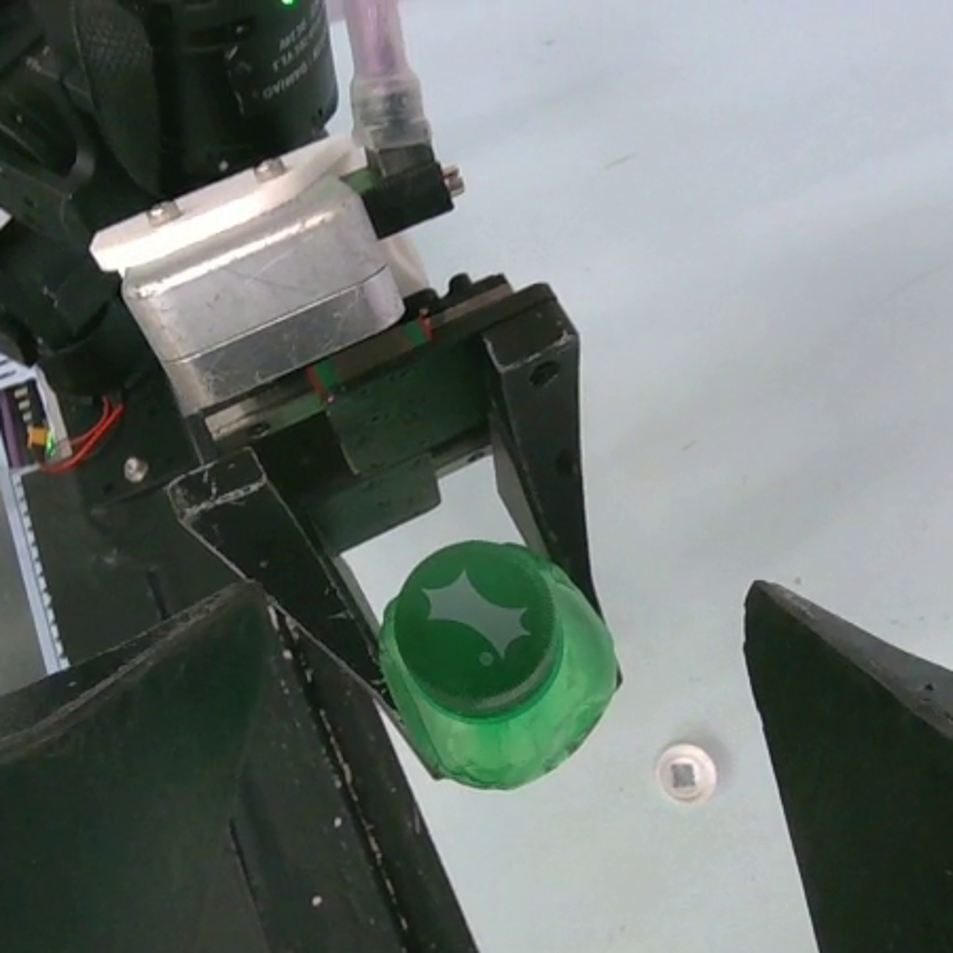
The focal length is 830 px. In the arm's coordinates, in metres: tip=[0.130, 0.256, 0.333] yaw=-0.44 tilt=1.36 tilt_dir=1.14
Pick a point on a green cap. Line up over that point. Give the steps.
Green cap: pixel (473, 610)
Spot straight below the gripper: (502, 604)
Error right in the image ≈ -0.005 m
Error up in the image ≈ 0.000 m
Image right, in the arm's axes = (cos(yaw), sin(yaw)) = (cos(-0.44), sin(-0.44)) = (0.905, -0.426)
Image up, in the arm's axes = (-sin(yaw), cos(yaw)) = (0.426, 0.905)
Move = error right × image right + error up × image up = -0.005 × (0.905, -0.426) + 0.000 × (0.426, 0.905) = (-0.005, 0.002) m
Target = tip + move = (0.130, 0.256) + (-0.005, 0.002) = (0.125, 0.258) m
Distance to move = √((-0.005)² + 0.002²) = 0.005 m
Already lined up (within 0.02 m)? 0.005 < 0.02, so yes
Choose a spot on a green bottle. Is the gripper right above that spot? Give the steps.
Green bottle: pixel (496, 651)
Spot straight below the gripper: (502, 604)
Error right in the image ≈ -0.001 m
Error up in the image ≈ -0.007 m
Image right, in the arm's axes = (cos(yaw), sin(yaw)) = (cos(-0.44), sin(-0.44)) = (0.905, -0.426)
Image up, in the arm's axes = (-sin(yaw), cos(yaw)) = (0.426, 0.905)
Move = error right × image right + error up × image up = -0.001 × (0.905, -0.426) + (-0.007) × (0.426, 0.905) = (-0.004, -0.006) m
Target = tip + move = (0.130, 0.256) + (-0.004, -0.006) = (0.126, 0.250) m
Distance to move = √((-0.004)² + (-0.006)²) = 0.007 m
Lined up (within 0.02 m)? 0.007 < 0.02, so yes
